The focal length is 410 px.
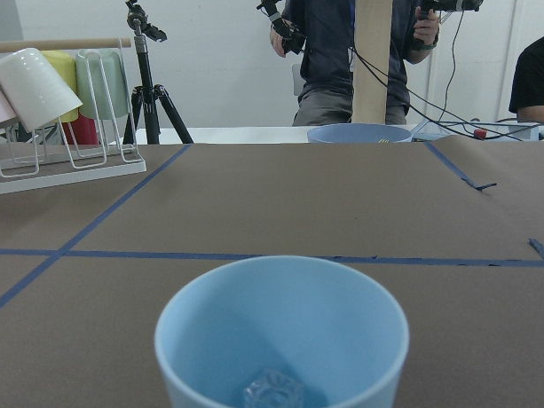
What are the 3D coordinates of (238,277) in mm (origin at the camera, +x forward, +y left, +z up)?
(159, 13, -28)

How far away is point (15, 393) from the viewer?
0.210 meters

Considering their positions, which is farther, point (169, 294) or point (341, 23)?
point (341, 23)

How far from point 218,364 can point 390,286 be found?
170 mm

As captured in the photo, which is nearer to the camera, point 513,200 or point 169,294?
point 169,294

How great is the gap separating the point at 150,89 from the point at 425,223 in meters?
0.648

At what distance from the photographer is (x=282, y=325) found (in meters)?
0.166

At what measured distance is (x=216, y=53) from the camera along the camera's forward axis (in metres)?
2.432

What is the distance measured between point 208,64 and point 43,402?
2448mm

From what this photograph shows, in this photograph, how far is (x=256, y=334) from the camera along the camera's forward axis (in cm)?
16.6

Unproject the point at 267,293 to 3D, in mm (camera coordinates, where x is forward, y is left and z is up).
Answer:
(164, 2, -35)

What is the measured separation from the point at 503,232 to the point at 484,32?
241.7cm

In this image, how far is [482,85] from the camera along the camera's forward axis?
244.1 centimetres

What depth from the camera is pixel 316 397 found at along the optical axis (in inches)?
6.51

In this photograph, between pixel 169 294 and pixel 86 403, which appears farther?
pixel 169 294

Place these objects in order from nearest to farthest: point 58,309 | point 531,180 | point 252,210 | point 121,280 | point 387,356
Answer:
point 387,356, point 58,309, point 121,280, point 252,210, point 531,180

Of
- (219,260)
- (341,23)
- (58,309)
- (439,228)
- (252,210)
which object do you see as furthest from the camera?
(341,23)

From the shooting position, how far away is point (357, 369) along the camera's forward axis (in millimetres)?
153

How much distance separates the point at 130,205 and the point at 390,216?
0.278 metres

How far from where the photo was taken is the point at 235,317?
0.528 feet

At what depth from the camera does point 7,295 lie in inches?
11.62

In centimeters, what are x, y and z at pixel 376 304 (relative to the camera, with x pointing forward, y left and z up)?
(14.3, -3.6, -3.5)

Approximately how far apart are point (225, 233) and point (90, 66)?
1.078 feet
